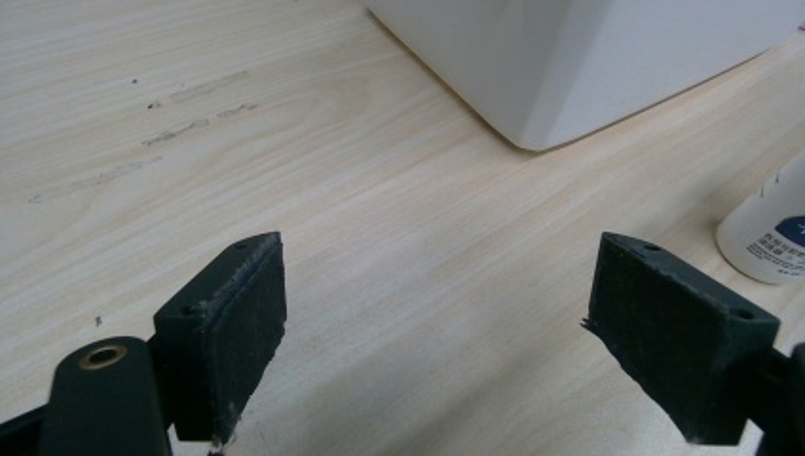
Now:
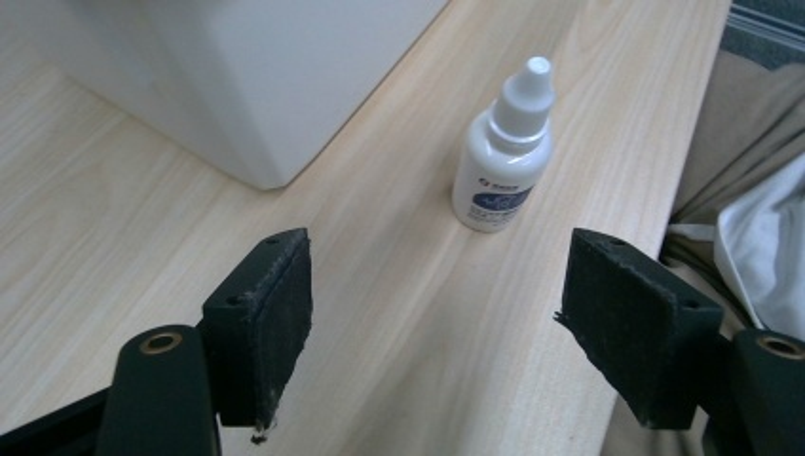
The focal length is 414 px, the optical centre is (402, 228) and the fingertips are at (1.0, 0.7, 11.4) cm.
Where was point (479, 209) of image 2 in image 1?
[778, 241]
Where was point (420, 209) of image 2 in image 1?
[674, 229]
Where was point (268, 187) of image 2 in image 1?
[525, 146]
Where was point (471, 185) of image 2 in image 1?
[785, 207]
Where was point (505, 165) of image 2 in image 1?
out of view
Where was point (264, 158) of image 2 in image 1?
[552, 114]
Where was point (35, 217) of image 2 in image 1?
[302, 96]
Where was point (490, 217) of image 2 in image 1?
[786, 257]
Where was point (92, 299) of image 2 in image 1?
[323, 173]
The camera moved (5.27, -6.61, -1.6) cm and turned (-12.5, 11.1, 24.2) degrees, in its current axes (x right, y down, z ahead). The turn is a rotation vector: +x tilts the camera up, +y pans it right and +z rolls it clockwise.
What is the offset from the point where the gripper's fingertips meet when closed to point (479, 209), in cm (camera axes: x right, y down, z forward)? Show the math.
Same point in image 1: (778, 241)
Lens distortion: small
With the camera's turn undone = (778, 241) rotated by (12.5, -11.1, -24.2) degrees = (627, 29)
Parallax in y = 29 - 209 = -180 px
Pixels from centre = 29 - 228 = -199 px
Depth = (focal length · move down - pixels from centre · move ahead) / parallax = (414 · (-6.61) - (-199) · (-1.6)) / (-180) = (-2736.54 - 318.4) / (-180) = -3054.94 / (-180) = 17.0 cm
Right of the camera = (x - centre x) · depth / focal length = (479 - 402) · 17.0 / 414 = 3.2 cm
Down from the camera = (y - centre y) · depth / focal length = (209 - 228) · 17.0 / 414 = -0.8 cm
Offset = (right, down, depth) - fingertips = (3.2, -0.8, 17.0) - (1.0, 0.7, 11.4) = (2.2, -1.5, 5.6) cm
Between the fingers? no
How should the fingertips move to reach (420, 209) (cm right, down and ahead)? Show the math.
Same point in image 1: (674, 229)
Lens distortion: small
With the camera's turn undone = (674, 229) rotated by (12.5, -11.1, -24.2) degrees = (543, 52)
Parallax in y = 52 - 209 = -157 px
Pixels from centre = 52 - 228 = -176 px
Depth = (focal length · move down - pixels from centre · move ahead) / parallax = (414 · (-6.61) - (-176) · (-1.6)) / (-157) = (-2736.54 - 281.6) / (-157) = -3018.14 / (-157) = 19.2 cm
Right of the camera = (x - centre x) · depth / focal length = (420 - 402) · 19.2 / 414 = 0.8 cm
Down from the camera = (y - centre y) · depth / focal length = (209 - 228) · 19.2 / 414 = -0.9 cm
Offset = (right, down, depth) - fingertips = (0.8, -0.9, 19.2) - (1.0, 0.7, 11.4) = (-0.2, -1.6, 7.8) cm
Between the fingers? no
